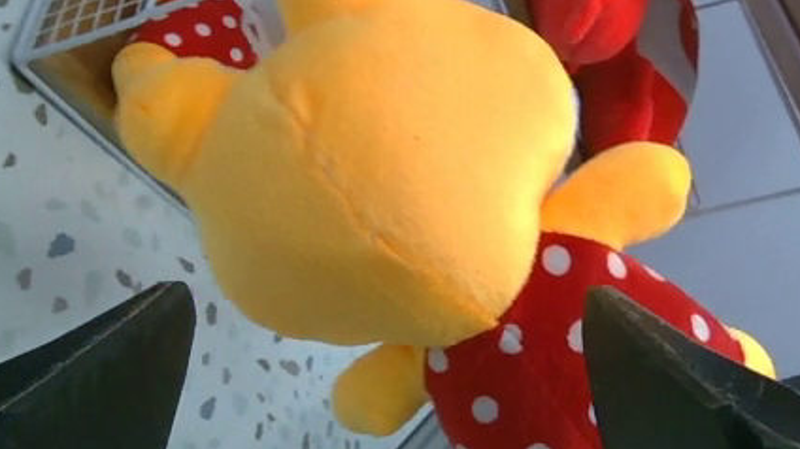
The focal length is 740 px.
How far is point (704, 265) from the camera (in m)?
0.82
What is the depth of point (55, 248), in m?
0.37
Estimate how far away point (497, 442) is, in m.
0.19
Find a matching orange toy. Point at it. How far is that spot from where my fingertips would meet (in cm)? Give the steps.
Where the fingertips would meet: pixel (384, 291), depth ≈ 14.8 cm
Matching orange toy: pixel (372, 183), depth ≈ 16.6 cm
Ahead = object depth - fingertip depth = 16.6 - 14.8 = 1.8 cm
Right of the fingertips ≈ -0.4 cm
Down from the fingertips ≈ -2.1 cm
Distance = √(ahead² + right² + down²) = √(1.8² + (-0.4)² + (-2.1)²) = 2.8 cm
